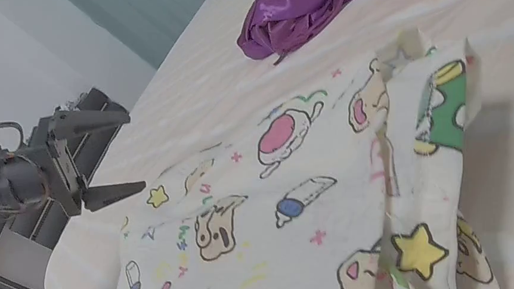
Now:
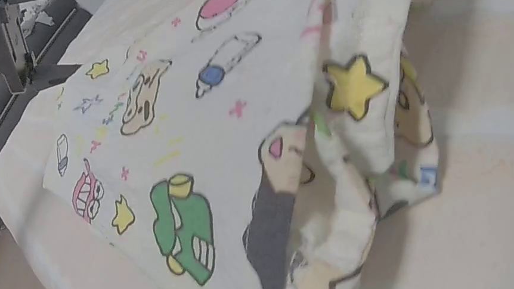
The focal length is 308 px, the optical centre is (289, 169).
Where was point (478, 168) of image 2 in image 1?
out of view
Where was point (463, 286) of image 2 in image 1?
out of view
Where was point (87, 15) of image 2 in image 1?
[118, 108]
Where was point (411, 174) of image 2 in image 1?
out of view
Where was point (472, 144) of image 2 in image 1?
out of view
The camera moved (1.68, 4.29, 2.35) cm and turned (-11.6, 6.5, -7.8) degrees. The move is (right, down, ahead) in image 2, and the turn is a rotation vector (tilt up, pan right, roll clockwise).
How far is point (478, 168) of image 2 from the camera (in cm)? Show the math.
Match in image 1: out of view, so can't triangulate
Estimated depth: about 10.4 cm
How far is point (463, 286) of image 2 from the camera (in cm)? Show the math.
Match in image 1: out of view, so can't triangulate
Estimated depth: about 8.9 cm
